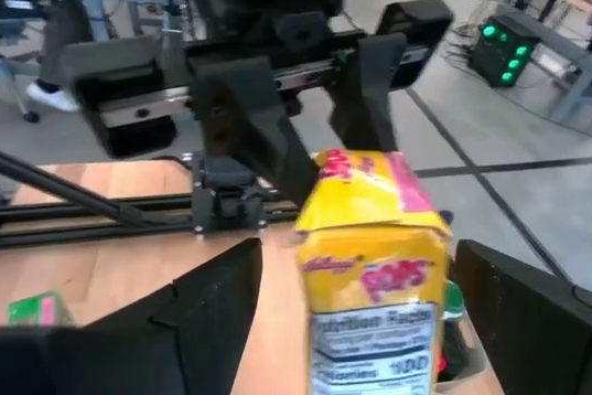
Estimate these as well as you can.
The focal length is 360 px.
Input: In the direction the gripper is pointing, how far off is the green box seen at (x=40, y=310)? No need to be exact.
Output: 8 inches
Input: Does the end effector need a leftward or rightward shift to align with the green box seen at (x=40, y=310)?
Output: Left
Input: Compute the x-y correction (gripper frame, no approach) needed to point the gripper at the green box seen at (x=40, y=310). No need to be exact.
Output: Left 12 inches and down 7 inches
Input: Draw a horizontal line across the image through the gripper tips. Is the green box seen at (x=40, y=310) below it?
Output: Yes
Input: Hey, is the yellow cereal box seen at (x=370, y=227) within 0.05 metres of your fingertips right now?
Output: Yes
